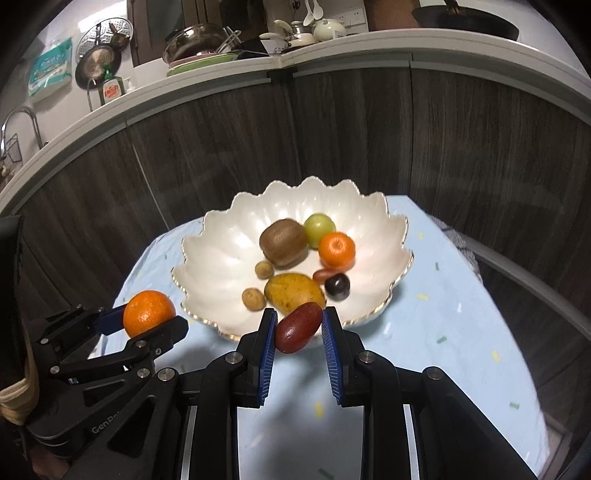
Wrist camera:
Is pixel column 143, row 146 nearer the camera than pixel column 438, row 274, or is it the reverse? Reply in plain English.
Pixel column 438, row 274, I think.
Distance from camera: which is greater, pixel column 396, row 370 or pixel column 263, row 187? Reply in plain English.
Pixel column 263, row 187 is deeper.
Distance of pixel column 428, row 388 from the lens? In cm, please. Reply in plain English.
Approximately 5.6 centimeters.
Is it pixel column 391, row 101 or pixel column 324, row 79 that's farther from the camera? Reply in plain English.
pixel column 324, row 79
